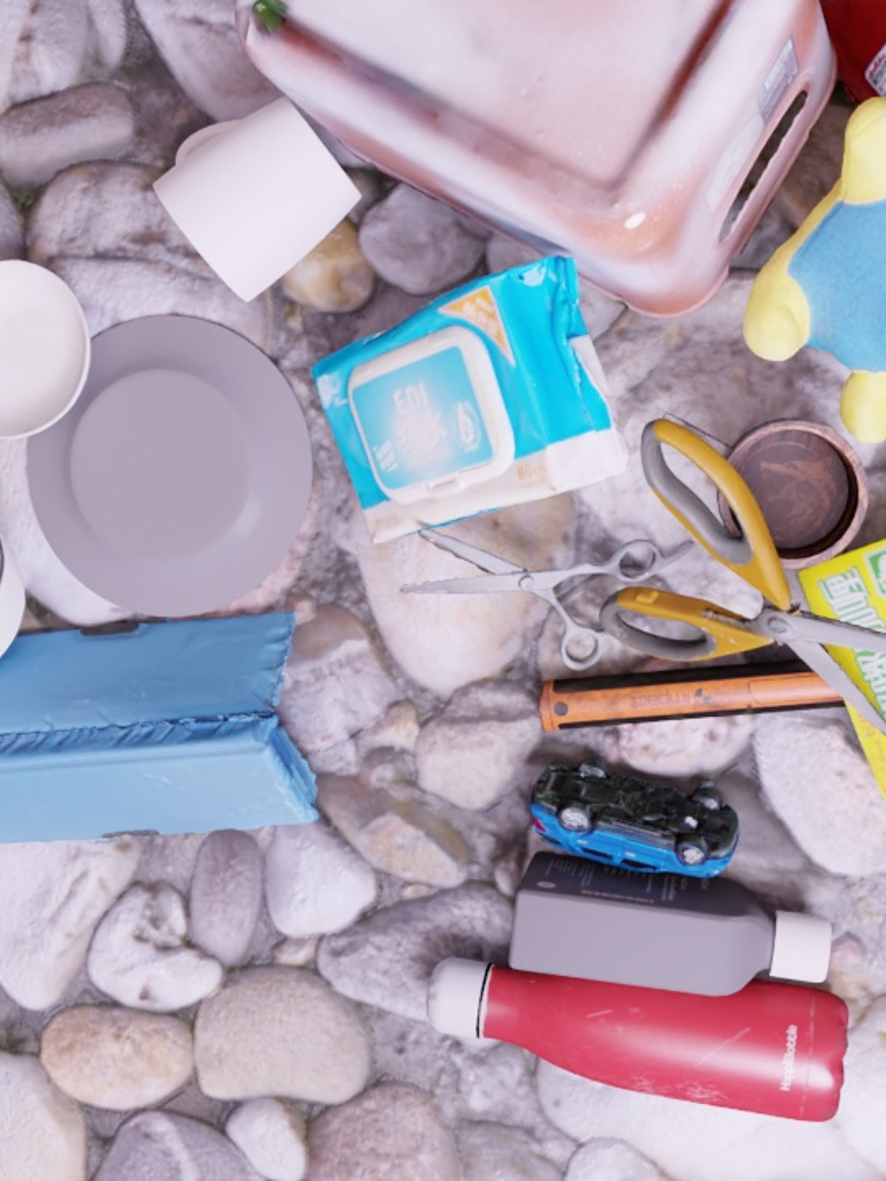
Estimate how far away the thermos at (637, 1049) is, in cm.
86.2
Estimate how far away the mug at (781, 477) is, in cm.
80.3
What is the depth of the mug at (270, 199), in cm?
84.7
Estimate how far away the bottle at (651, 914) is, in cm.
84.8
